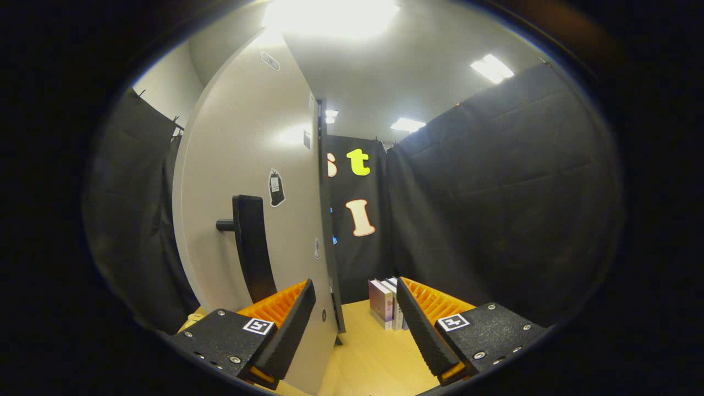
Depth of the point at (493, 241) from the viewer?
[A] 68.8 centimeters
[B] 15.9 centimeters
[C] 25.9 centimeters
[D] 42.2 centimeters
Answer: A
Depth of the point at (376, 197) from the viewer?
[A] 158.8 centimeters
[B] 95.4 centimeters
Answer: A
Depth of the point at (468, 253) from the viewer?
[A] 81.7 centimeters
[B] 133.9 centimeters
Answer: A
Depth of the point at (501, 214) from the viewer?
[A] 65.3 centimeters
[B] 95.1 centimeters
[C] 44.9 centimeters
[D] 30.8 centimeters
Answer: A
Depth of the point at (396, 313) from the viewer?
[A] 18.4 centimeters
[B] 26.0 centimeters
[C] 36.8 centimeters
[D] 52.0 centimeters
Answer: D
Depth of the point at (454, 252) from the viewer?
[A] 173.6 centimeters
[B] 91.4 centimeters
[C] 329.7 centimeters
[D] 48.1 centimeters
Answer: B
